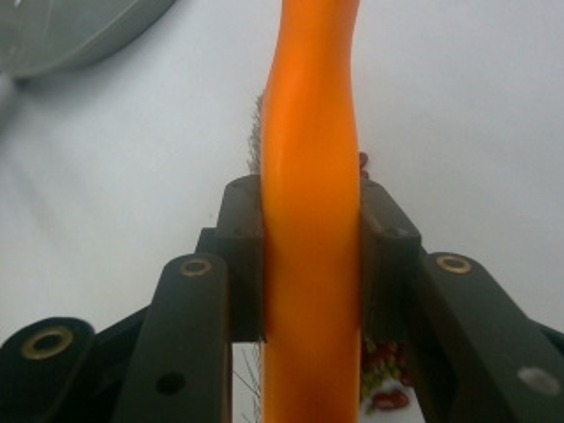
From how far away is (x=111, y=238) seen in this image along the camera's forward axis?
0.772 feet

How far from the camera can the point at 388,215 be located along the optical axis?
8.1cm

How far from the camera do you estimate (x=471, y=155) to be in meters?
0.173

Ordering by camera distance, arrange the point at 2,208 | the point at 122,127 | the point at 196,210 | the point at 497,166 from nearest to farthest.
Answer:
the point at 497,166
the point at 196,210
the point at 122,127
the point at 2,208

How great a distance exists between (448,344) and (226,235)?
0.042 metres

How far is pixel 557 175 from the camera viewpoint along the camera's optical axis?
6.31 inches

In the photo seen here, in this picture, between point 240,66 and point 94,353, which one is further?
point 240,66

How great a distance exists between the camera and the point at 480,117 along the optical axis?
0.574 ft

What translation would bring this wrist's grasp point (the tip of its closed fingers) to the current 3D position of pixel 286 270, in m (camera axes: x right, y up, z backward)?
(-0.005, -0.006, 0.034)

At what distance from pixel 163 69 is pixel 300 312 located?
21.6 centimetres

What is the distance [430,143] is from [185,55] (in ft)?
0.521

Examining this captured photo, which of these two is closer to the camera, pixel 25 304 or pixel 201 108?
pixel 201 108

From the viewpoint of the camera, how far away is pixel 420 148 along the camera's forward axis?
0.595ft

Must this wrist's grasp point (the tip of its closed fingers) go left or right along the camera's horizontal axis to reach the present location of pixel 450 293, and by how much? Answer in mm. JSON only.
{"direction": "right", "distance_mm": 22}

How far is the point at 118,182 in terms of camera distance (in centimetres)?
24.1

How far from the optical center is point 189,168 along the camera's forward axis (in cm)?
22.4

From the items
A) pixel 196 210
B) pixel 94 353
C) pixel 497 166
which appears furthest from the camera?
pixel 196 210

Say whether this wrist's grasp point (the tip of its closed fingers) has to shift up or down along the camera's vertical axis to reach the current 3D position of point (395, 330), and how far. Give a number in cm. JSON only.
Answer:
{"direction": "down", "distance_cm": 1.8}

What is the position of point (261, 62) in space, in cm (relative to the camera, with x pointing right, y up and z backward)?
(-1.2, 8.6, -22.1)

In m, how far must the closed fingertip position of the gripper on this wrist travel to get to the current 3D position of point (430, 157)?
0.097

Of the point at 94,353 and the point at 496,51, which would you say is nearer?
the point at 94,353

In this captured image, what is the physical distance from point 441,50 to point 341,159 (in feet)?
0.481

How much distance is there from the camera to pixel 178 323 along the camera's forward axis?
0.057 metres

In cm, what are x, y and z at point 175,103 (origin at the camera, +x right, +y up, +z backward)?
(-6.7, 6.8, -23.7)

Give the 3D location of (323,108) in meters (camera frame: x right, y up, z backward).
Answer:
(0.008, 0.019, -0.072)

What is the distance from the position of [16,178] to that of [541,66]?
1.085 ft

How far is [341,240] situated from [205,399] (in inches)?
1.68
